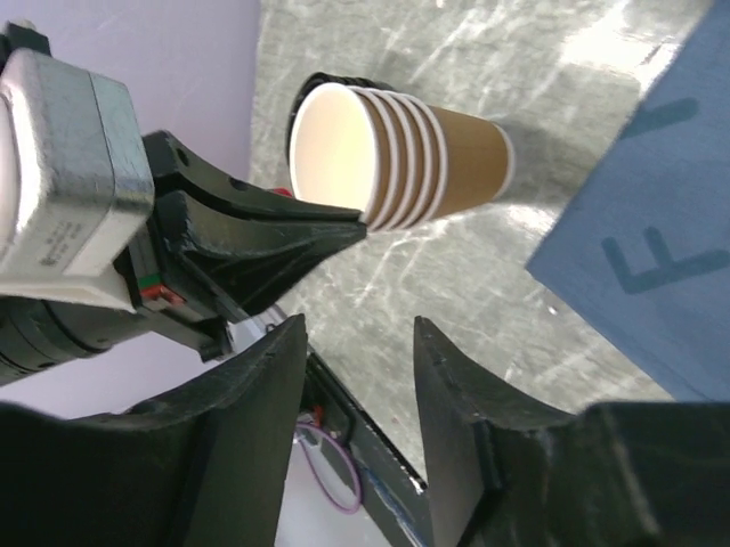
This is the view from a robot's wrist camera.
Would the surface at (353, 55) be more than 200 mm from the camera in this shot?
=> yes
Would the surface at (477, 248) be more than 200 mm from the camera in this shot?
=> yes
Would the surface at (181, 130) be more than 500 mm from the camera in this shot?
=> yes
Would the surface at (236, 406) be more than 200 mm from the camera in this shot?
=> no
Would the surface at (326, 471) be more than 1200 mm from the camera in this shot?
=> no
Would the surface at (428, 333) be more than 220 mm from the camera in this shot?
=> no
Is distance camera to the surface at (613, 225) smaller than 500 mm?
=> yes
dist the surface at (181, 130) to the surface at (236, 406)? Use millimeters.
=> 653 mm
